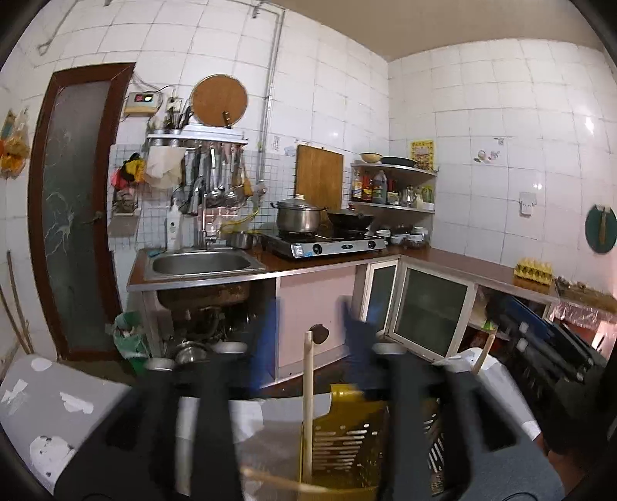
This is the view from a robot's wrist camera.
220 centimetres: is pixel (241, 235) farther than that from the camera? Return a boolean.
False

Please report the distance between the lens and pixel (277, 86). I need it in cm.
Depth: 137.7 centimetres.

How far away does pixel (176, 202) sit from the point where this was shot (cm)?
Maybe 115.3 centimetres.

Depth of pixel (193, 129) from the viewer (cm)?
I'd say 110.6 centimetres.

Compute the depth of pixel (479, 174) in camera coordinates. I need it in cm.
The depth is 145.1 centimetres.

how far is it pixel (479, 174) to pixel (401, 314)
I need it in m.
I'd say 1.246 metres.

